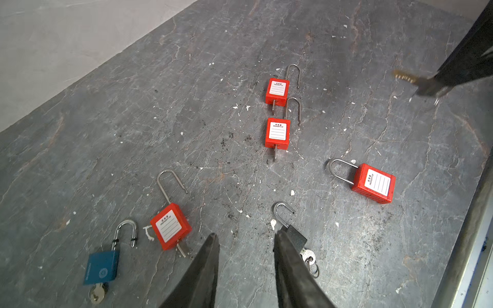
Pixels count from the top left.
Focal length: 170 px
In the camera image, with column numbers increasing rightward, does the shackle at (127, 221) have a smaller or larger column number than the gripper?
Smaller.
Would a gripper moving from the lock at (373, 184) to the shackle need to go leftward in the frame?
Yes.
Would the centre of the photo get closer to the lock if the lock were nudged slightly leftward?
Yes.
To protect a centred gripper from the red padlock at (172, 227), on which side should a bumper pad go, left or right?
Left.
